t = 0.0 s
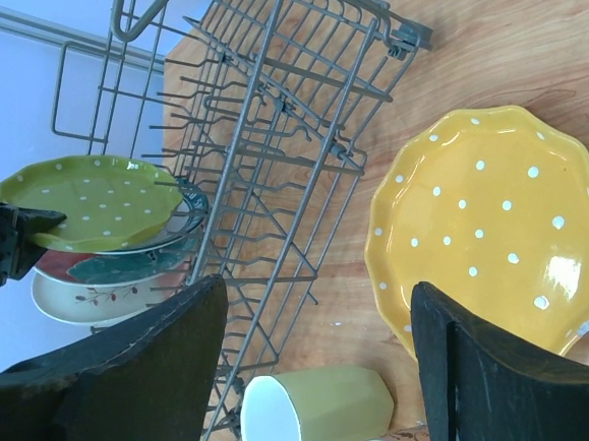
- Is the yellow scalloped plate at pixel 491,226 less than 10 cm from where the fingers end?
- Nope
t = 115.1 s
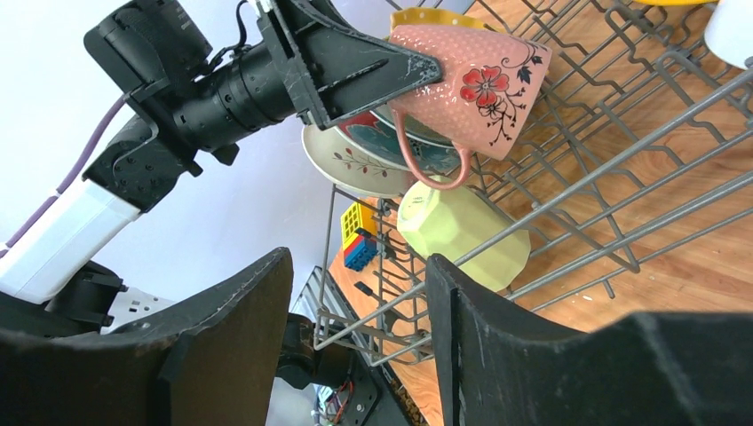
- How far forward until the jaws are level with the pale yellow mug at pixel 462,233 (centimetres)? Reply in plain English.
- About 11.4 cm, forward only.
